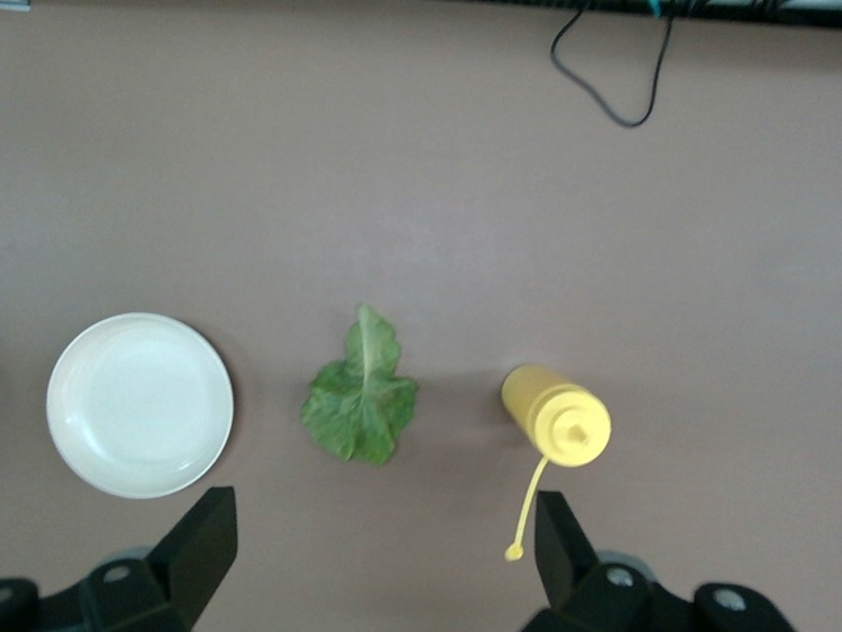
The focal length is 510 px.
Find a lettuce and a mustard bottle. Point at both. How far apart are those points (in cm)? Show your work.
Lettuce: at (358, 395), depth ≈ 55.1 cm
Mustard bottle: at (558, 416), depth ≈ 40.4 cm
Offset in the image plane ≈ 17.8 cm
Depth offset = 55.1 - 40.4 = 14.7 cm
Total distance = sqrt(offset in the image plane^2 + depth offset^2) = sqrt(17.8^2 + 14.7^2) = 23.1 cm
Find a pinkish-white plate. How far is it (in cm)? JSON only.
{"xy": [140, 406], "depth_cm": 56.1}
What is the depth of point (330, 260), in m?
0.565
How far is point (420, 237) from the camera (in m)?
0.565
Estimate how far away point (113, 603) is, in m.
0.098
